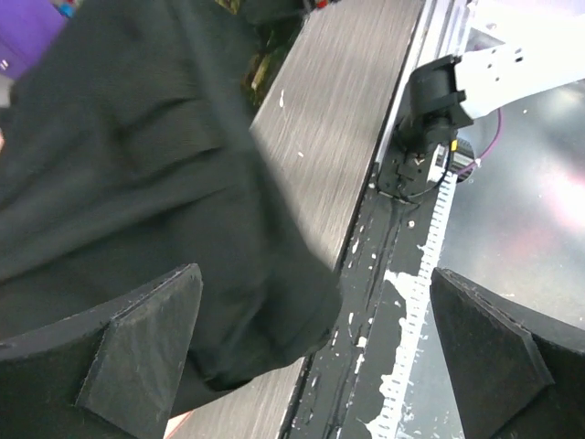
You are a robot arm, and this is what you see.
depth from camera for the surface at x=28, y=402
6.5 cm
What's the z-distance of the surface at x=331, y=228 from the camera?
54.3 cm
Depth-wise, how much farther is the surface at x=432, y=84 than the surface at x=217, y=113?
16.3 cm
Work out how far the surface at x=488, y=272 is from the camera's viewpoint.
55.7 cm
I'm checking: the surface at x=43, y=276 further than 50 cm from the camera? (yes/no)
no
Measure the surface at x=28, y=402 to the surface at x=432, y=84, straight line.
48.5 cm
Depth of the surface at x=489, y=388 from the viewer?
9.1 cm
